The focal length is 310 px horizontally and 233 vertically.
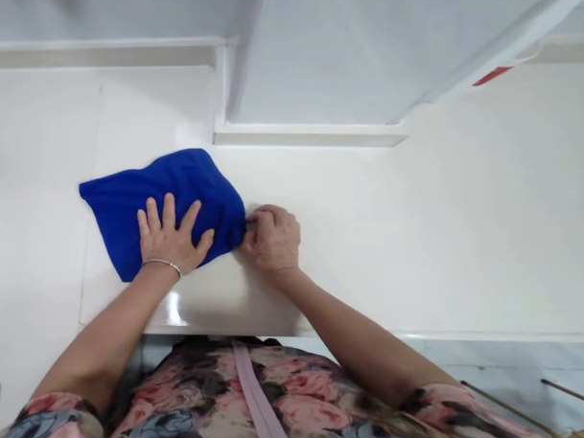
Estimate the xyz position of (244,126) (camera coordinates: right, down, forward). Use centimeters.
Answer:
(-7.2, -18.5, 49.8)

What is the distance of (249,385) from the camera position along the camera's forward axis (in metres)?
0.286

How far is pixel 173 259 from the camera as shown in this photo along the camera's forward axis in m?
0.406

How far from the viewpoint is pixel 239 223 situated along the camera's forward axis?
48.9cm

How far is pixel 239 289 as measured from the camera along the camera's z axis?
0.460m

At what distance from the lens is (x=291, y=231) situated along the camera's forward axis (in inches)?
18.64

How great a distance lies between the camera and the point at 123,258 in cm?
41.7

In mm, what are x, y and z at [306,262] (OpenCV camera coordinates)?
(30, 125, 728)

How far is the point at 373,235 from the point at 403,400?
0.442 m

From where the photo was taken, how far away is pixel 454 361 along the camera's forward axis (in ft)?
4.899

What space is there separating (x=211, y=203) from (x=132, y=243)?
0.480ft

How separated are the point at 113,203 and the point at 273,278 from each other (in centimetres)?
28.1

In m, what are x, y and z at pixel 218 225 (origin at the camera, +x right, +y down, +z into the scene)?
(-0.108, 0.011, 0.477)

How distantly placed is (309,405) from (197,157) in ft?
1.445

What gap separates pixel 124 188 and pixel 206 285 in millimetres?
238

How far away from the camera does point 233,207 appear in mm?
493

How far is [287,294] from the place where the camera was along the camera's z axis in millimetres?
427
